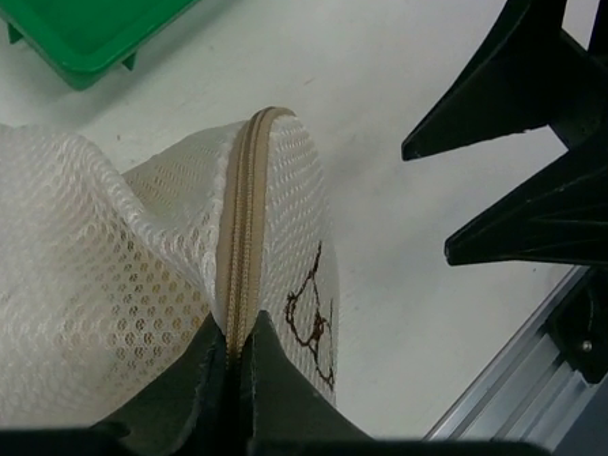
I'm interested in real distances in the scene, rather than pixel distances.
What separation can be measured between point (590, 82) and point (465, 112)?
2.19 inches

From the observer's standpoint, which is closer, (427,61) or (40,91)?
(40,91)

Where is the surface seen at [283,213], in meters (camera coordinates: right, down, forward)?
(-0.006, -0.005, 0.162)

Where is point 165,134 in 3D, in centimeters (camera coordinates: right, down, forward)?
(-9.8, -6.6, 36.9)

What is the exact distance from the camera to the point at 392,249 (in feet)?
1.41

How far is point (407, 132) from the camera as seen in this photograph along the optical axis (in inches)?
17.98

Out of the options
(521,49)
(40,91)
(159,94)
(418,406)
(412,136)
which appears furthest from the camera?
(418,406)

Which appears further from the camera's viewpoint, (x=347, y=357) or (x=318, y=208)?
(x=347, y=357)

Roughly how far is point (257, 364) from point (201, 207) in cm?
5.8

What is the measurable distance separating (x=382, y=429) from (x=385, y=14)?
34.8cm

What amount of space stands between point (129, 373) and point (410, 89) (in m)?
0.38

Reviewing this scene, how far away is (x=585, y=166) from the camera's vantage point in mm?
200

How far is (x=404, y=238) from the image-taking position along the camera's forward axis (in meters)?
0.43

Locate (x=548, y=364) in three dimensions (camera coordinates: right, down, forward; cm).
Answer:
(21.2, 11.8, 46.9)

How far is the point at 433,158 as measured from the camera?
46.3 cm

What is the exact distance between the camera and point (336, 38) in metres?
0.45

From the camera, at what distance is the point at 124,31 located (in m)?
0.31

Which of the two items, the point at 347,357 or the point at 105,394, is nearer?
the point at 105,394

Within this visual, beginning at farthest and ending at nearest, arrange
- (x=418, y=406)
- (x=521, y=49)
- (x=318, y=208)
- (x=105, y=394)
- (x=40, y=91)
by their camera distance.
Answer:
(x=418, y=406) → (x=40, y=91) → (x=521, y=49) → (x=318, y=208) → (x=105, y=394)

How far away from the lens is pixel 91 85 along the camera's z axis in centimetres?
35.2

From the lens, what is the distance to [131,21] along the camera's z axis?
371mm

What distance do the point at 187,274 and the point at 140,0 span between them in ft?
1.00
